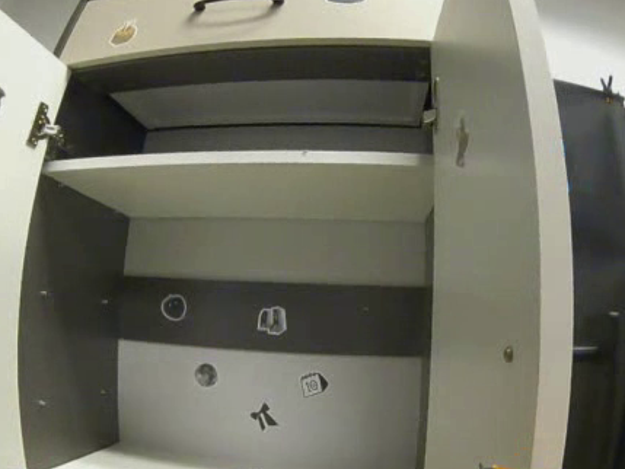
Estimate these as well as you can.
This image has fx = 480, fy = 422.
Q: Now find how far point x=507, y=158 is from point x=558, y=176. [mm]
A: The distance is about 47 millimetres.
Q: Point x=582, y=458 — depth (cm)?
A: Point x=582, y=458 sits about 89.9 centimetres away.
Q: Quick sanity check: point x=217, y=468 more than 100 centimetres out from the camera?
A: No
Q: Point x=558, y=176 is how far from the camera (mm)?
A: Looks like 180 millimetres.
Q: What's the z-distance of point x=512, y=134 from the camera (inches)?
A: Somewhere near 8.5 inches.
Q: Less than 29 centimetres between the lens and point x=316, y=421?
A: No
